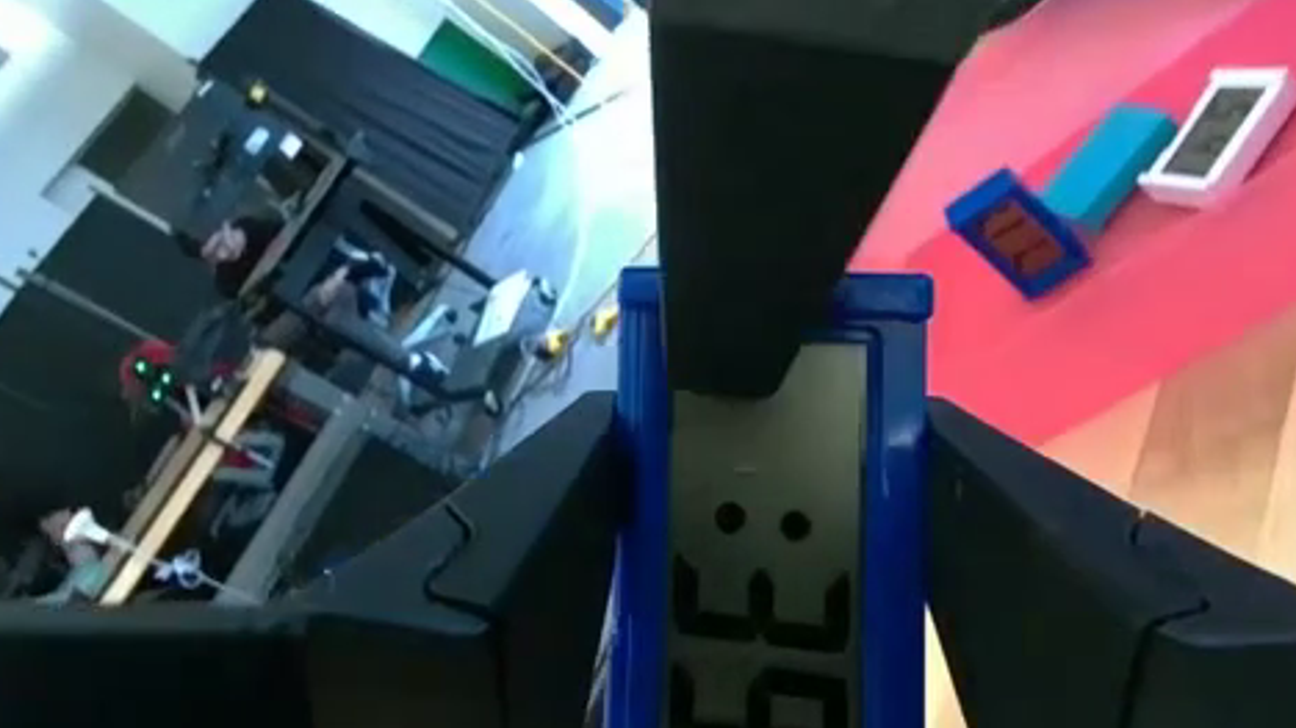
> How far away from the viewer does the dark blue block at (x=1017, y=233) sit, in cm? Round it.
Around 40 centimetres.
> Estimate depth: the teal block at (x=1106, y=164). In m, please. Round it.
Around 0.41 metres.
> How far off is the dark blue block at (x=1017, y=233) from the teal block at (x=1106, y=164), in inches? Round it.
Roughly 2 inches.
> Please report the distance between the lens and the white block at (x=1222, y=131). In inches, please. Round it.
Roughly 15 inches.
